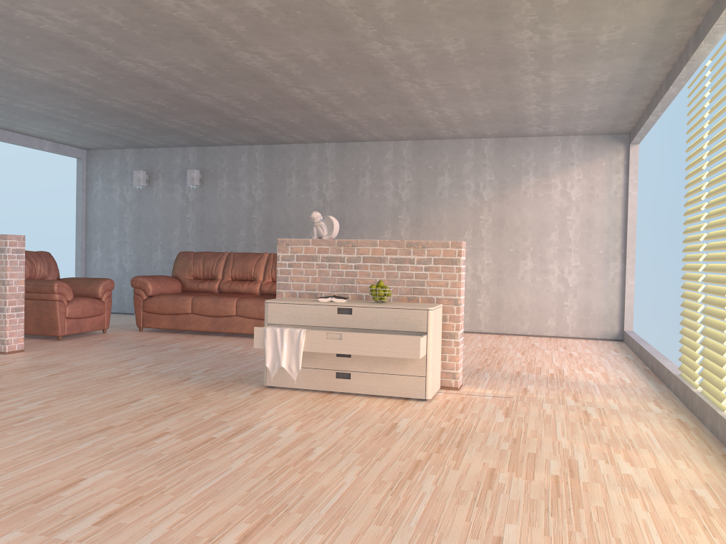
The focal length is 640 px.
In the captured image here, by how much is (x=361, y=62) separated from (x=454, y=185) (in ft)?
11.0

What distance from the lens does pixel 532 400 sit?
13.9ft

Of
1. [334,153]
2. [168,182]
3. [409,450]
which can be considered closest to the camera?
[409,450]

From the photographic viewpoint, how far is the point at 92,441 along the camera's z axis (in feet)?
10.1

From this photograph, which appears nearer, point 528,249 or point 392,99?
point 392,99

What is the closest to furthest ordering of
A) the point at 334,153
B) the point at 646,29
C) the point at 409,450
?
1. the point at 409,450
2. the point at 646,29
3. the point at 334,153

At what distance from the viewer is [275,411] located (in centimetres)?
377

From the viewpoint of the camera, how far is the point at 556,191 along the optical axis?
25.6ft

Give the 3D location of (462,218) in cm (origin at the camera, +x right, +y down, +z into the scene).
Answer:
(127, -68, 811)

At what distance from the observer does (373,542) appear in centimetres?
205

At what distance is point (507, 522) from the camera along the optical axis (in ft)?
7.33

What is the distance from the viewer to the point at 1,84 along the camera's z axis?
5974mm

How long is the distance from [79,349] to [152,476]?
3.83 m

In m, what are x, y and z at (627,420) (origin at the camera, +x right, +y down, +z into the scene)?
(1.56, 0.87, 3.75)

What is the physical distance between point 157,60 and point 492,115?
11.3ft

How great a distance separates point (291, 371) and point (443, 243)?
54.9 inches

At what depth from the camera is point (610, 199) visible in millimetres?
7619

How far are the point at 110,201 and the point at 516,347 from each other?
6.36 meters

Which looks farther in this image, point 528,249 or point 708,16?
point 528,249

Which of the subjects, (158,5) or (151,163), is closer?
(158,5)

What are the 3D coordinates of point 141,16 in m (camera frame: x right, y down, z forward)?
(-1.45, -1.67, 4.16)

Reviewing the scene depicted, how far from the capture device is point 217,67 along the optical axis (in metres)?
5.25

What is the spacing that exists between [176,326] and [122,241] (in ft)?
9.40
